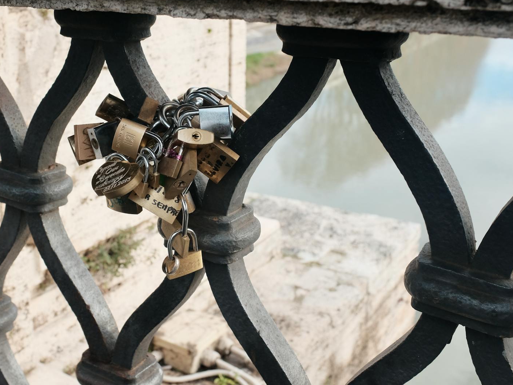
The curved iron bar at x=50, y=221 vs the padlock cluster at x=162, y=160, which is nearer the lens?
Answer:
The padlock cluster is the nearer one.
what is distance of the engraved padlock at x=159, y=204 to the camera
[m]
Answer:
It's about 0.926 m away.
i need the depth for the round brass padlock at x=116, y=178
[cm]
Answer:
The camera is 93.3 cm from the round brass padlock at x=116, y=178.
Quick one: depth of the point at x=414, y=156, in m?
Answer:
0.818 m.
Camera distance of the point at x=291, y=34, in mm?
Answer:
It's roughly 841 mm from the lens.
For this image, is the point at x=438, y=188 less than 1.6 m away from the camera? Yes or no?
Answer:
yes
